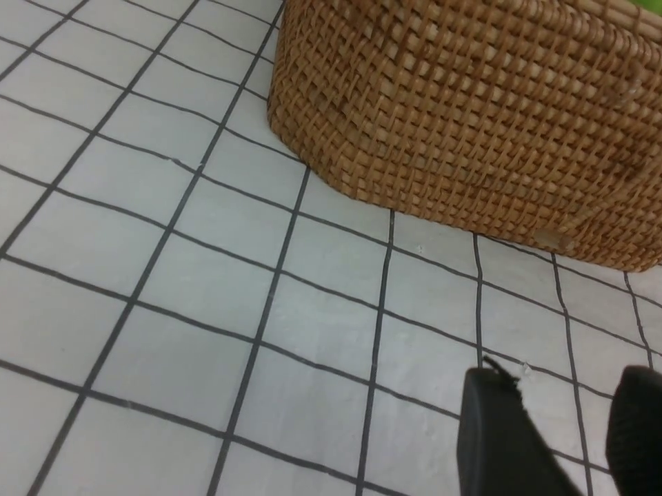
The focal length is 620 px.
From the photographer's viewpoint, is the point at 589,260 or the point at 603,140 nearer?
the point at 603,140

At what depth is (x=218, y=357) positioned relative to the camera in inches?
8.66

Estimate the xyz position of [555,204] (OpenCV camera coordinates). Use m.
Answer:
(0.111, -0.021, 0.311)

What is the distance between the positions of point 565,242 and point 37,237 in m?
0.254

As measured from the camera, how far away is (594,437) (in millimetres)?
261

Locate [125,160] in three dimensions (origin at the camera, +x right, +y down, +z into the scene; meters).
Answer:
(-0.089, -0.038, 0.270)

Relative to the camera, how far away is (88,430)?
18.6 cm

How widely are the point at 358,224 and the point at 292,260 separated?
4.6 centimetres

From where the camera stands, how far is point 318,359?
0.235m

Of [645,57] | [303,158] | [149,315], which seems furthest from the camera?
[303,158]

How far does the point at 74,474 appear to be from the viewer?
0.176m

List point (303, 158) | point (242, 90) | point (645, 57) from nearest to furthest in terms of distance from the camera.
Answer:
point (645, 57) → point (303, 158) → point (242, 90)

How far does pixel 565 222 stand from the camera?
32.0cm

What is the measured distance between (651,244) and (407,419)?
190mm

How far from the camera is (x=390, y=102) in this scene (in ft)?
0.887

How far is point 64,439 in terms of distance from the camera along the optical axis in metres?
0.182

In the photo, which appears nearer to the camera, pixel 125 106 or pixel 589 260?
pixel 125 106

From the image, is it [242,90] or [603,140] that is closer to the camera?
[603,140]

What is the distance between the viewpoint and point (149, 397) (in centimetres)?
20.1

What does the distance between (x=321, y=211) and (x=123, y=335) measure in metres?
0.116

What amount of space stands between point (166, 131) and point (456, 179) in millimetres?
139

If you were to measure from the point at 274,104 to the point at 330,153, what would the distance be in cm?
4.6

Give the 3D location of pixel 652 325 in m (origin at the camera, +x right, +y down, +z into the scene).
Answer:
(0.167, 0.041, 0.329)
